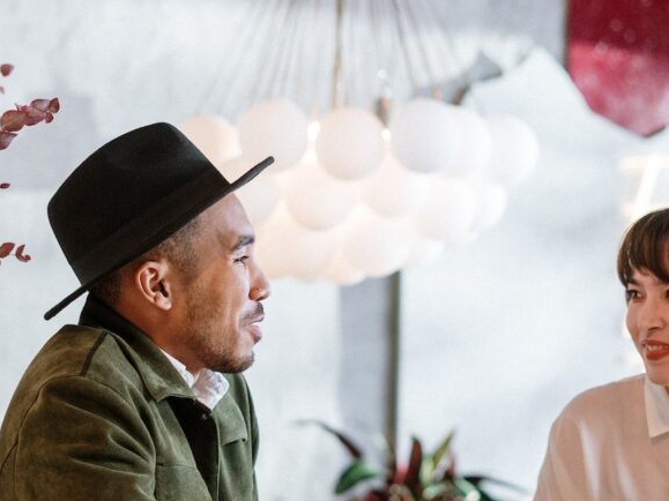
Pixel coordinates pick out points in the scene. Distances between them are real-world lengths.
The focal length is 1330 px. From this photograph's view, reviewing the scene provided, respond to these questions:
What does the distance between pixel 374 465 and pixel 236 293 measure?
2.34m

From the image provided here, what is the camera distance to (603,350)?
4.50m

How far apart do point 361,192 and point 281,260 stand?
0.90 feet

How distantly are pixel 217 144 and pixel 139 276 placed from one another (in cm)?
145

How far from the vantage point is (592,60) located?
4499 millimetres

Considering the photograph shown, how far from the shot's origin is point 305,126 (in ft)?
10.7

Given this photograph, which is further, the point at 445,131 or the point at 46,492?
the point at 445,131

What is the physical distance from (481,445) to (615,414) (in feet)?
7.03

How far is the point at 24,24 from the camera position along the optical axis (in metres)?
4.07

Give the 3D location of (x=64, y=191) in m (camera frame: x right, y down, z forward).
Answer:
(-0.39, -0.08, 1.90)

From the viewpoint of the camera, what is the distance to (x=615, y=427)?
2241mm

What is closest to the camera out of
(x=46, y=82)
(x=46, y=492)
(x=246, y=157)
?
(x=46, y=492)

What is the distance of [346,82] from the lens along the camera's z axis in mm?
4346

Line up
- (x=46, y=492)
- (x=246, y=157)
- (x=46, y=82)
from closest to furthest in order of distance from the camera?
1. (x=46, y=492)
2. (x=246, y=157)
3. (x=46, y=82)

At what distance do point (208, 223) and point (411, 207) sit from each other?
1.55 m

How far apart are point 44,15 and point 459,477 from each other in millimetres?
1897

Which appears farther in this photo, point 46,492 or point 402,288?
point 402,288

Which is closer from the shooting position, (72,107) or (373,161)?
(373,161)

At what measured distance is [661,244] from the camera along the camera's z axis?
2.20 metres

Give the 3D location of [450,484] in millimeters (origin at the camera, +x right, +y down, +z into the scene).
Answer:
(347, 703, 3990)

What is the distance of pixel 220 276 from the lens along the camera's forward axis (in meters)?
1.95

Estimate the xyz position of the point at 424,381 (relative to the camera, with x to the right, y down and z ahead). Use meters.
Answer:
(0.29, 0.43, 4.32)

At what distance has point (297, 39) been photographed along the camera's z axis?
4.31 m
